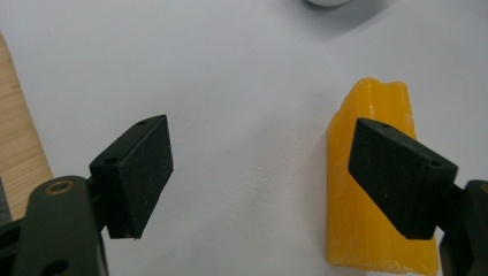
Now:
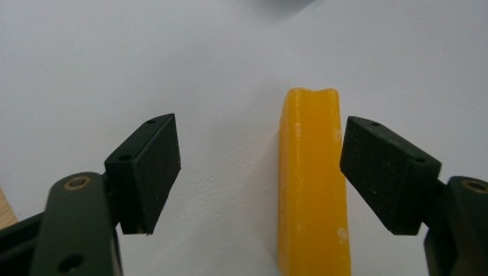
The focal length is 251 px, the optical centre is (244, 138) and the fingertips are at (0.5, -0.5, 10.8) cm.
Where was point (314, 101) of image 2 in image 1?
[384, 91]
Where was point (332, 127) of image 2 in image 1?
[403, 112]
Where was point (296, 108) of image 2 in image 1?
[368, 94]
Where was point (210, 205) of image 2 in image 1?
[257, 193]
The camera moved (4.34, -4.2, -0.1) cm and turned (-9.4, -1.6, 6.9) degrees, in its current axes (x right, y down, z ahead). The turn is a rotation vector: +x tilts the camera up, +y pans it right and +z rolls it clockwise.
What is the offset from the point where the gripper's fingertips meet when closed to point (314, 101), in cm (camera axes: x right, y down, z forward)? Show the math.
In image 1: (384, 91)
Lens distortion: small
Corrected for the turn = (384, 91) rotated by (9.4, 1.6, -6.9) degrees = (391, 27)
Shift in x = 391 - 314 = 77 px
Pixels from centre = 391 - 244 = 147 px
Depth = (focal length * move right - pixels from centre * move ahead) / shift = (251 * 4.34 - 147 * (-0.1)) / 77 = (1089.34 - (-14.7)) / 77 = 1104.04 / 77 = 14.3 cm
Right of the camera = (x - centre x) * depth / focal length = (314 - 244) * 14.3 / 251 = 4.0 cm
Down from the camera = (y - centre y) * depth / focal length = (101 - 138) * 14.3 / 251 = -2.1 cm
From the fingertips = (right, down, depth) - fingertips = (4.0, -2.1, 14.3) - (0.5, -0.5, 10.8) = (3.5, -1.6, 3.5) cm
Is that point where the fingertips would close? no
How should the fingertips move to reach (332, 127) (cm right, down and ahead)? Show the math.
In image 1: (403, 112)
Lens distortion: small
Corrected for the turn = (403, 112) rotated by (9.4, 1.6, -6.9) degrees = (412, 48)
Shift in x = 412 - 332 = 80 px
Pixels from centre = 412 - 244 = 168 px
Depth = (focal length * move right - pixels from centre * move ahead) / shift = (251 * 4.34 - 168 * (-0.1)) / 80 = (1089.34 - (-16.8)) / 80 = 1106.14 / 80 = 13.8 cm
Right of the camera = (x - centre x) * depth / focal length = (332 - 244) * 13.8 / 251 = 4.8 cm
Down from the camera = (y - centre y) * depth / focal length = (127 - 138) * 13.8 / 251 = -0.6 cm
From the fingertips = (right, down, depth) - fingertips = (4.8, -0.6, 13.8) - (0.5, -0.5, 10.8) = (4.3, -0.1, 3.0) cm
Is that point where the fingertips would close? no
